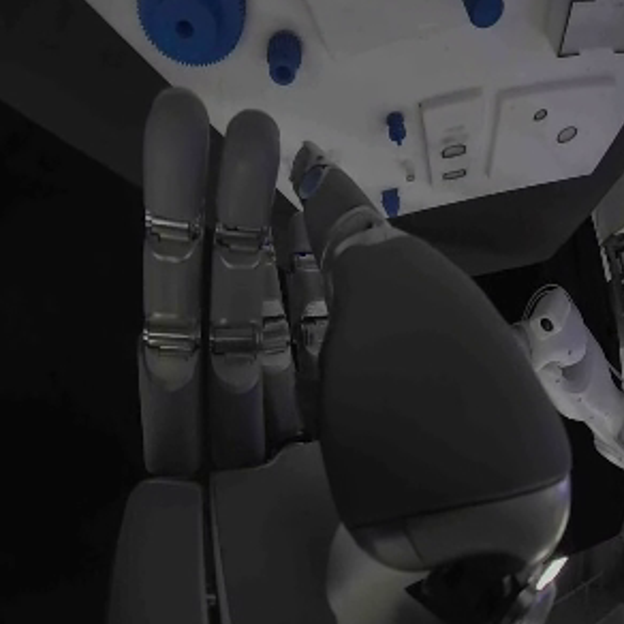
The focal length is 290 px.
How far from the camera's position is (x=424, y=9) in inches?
4.34

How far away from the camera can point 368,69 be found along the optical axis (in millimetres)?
164

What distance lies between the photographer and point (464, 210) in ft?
1.12

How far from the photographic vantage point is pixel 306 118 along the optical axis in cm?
20.7

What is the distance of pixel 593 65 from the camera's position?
0.376 ft

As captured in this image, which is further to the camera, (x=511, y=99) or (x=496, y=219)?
(x=496, y=219)

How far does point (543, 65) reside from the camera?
5.19 inches

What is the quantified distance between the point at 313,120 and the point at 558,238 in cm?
53.8

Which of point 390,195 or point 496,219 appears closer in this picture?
point 390,195

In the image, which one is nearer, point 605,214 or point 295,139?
point 295,139

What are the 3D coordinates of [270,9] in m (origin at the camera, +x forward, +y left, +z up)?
(0.127, 0.029, 0.137)

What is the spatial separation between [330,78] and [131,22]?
0.14m

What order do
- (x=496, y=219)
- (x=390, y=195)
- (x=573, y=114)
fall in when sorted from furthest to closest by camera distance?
(x=496, y=219)
(x=390, y=195)
(x=573, y=114)

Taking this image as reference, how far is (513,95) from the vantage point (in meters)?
0.16

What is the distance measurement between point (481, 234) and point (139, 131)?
47.9 cm

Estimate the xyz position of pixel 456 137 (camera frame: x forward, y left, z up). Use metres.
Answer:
(0.209, -0.124, 0.121)

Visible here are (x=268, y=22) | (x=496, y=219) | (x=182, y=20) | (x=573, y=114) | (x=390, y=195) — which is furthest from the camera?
(x=496, y=219)

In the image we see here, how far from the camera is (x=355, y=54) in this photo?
14.2 centimetres

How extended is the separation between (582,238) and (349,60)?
155.9 cm

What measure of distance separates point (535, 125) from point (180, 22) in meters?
0.28

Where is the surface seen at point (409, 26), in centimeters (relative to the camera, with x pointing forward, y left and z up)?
(12.1, -5.1, 12.9)

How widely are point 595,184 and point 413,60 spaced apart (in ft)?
1.15

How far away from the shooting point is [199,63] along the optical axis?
0.470 feet
